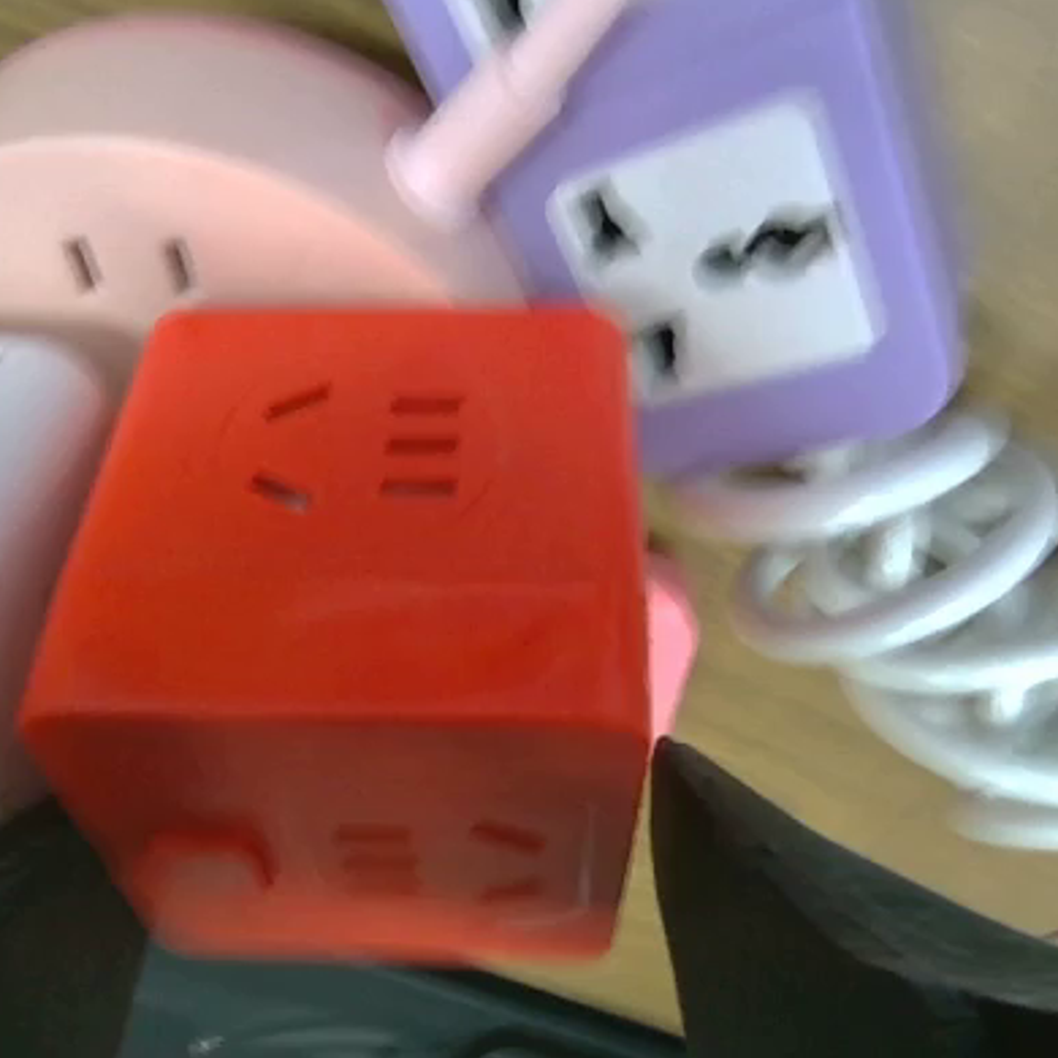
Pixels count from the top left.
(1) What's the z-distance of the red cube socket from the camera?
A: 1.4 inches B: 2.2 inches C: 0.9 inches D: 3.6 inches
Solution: D
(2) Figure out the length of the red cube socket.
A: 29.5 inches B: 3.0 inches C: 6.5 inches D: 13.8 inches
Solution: B
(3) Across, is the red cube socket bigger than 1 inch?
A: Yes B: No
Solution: A
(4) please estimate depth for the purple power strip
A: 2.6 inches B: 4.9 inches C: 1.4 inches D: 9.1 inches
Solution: B
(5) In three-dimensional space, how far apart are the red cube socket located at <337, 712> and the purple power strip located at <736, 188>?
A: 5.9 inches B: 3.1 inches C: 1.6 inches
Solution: B
